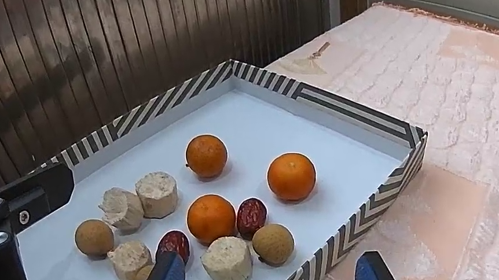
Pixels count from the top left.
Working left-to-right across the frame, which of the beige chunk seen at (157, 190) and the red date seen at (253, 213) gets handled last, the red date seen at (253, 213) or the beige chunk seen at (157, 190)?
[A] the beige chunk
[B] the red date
[B]
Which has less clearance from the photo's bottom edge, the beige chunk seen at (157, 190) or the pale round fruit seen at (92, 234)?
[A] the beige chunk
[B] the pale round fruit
[B]
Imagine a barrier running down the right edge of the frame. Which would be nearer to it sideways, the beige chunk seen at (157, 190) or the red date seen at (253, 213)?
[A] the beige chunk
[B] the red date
[B]
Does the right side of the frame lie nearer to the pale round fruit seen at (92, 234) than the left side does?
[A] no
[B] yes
[A]
